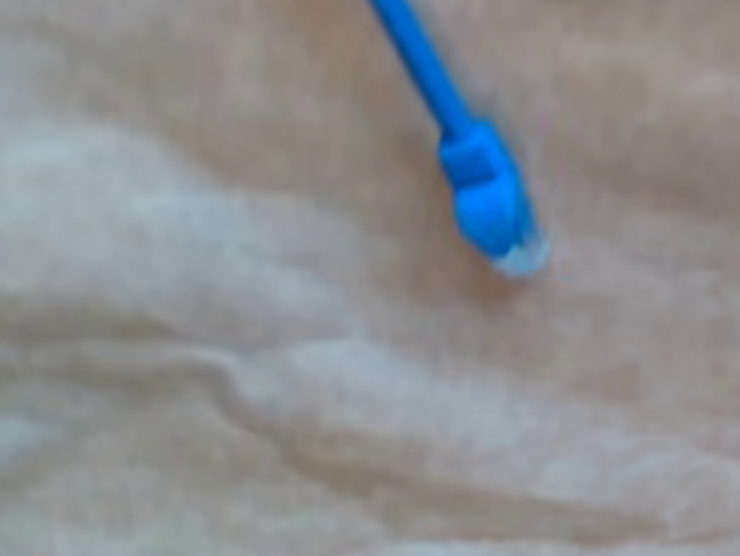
A gripper closing on the blue-booted plug needs an opening of about 1.5 centimetres.
